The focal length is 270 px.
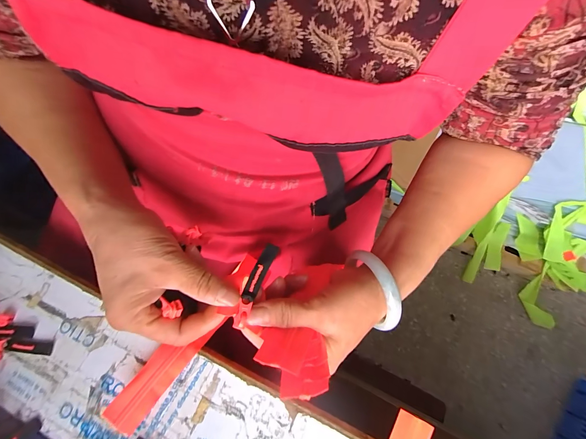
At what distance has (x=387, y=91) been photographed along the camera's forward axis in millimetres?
156

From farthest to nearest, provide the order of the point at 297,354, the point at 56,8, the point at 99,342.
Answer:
the point at 99,342 > the point at 297,354 > the point at 56,8

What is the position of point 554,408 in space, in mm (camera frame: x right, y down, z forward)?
(867, 625, 900)

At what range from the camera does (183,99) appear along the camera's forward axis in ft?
0.488

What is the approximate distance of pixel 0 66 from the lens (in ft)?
0.772

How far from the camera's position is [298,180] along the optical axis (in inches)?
10.52

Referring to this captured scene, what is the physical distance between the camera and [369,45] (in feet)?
0.495

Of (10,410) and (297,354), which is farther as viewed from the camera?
(10,410)

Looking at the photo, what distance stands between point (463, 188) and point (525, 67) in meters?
0.103

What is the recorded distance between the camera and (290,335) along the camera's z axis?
20.5 cm

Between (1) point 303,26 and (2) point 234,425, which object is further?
(2) point 234,425

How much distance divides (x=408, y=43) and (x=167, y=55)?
0.418 ft

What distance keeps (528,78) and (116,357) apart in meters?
0.433

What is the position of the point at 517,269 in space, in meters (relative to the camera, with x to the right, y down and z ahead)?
(0.855, 0.192, 1.033)

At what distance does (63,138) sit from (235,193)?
145 millimetres

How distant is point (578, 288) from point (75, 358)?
1404 mm

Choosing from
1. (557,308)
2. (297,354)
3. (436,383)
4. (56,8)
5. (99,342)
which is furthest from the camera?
(557,308)

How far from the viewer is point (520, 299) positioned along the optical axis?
3.360ft

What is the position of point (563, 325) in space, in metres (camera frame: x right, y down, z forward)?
(1.027, 0.401, 1.031)

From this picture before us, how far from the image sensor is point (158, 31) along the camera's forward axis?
13.2 cm

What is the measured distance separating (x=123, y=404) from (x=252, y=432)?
12.4 centimetres

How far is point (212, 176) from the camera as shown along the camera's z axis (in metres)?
0.251

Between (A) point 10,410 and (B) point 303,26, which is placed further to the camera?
(A) point 10,410
